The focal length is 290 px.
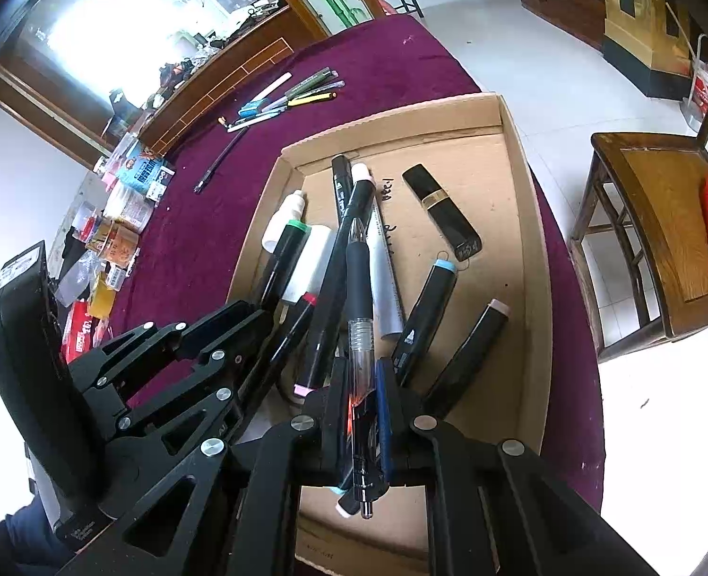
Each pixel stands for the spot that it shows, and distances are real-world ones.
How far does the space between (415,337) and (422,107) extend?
0.163 meters

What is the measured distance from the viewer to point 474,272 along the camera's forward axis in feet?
0.522

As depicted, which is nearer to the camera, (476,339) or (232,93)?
(476,339)

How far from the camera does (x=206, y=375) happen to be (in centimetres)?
12.3

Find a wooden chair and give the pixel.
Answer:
(658,239)

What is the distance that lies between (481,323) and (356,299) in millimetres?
63

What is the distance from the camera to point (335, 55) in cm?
40.0

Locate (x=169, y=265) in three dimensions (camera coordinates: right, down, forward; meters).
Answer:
(-0.279, -0.035, 0.375)

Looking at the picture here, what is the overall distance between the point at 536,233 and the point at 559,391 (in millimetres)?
85

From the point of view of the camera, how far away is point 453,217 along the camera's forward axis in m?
0.159

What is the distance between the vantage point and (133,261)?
1.542 feet

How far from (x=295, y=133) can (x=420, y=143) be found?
0.644 ft

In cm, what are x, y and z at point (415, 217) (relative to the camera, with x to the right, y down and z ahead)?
(4.2, -4.8, 19.2)

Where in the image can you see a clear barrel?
(361, 360)

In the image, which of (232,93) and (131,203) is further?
(232,93)

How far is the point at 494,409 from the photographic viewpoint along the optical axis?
12.8 centimetres

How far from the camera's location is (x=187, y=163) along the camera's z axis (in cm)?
51.5

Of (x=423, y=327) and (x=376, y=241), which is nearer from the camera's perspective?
(x=423, y=327)

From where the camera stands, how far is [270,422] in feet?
0.551
